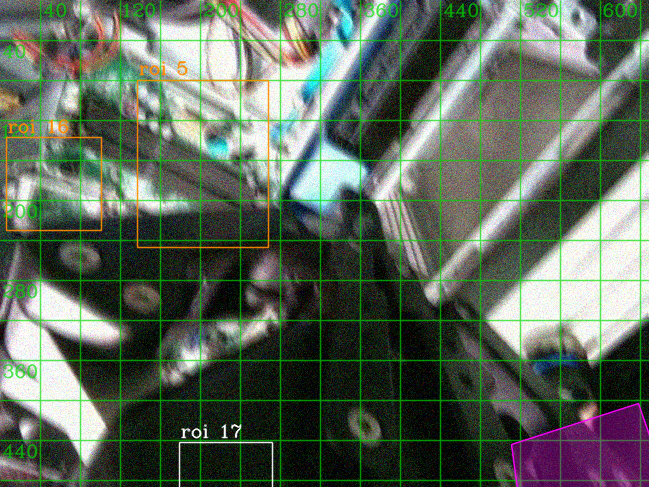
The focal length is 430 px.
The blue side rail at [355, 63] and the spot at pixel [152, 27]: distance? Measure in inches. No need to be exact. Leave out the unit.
7
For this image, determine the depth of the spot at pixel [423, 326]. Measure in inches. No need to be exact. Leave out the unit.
4
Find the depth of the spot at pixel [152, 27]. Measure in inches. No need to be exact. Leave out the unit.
11
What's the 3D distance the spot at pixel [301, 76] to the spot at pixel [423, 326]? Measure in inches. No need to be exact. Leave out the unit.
9
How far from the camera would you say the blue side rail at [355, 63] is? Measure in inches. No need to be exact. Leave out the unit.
6
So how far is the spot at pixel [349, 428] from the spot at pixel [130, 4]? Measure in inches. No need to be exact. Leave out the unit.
10
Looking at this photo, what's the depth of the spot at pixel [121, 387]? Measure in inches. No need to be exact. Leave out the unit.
3
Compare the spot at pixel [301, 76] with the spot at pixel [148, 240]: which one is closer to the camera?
spot at pixel [148, 240]
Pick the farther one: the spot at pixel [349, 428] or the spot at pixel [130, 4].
spot at pixel [130, 4]
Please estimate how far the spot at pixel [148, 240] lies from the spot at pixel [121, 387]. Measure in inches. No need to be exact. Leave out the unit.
1
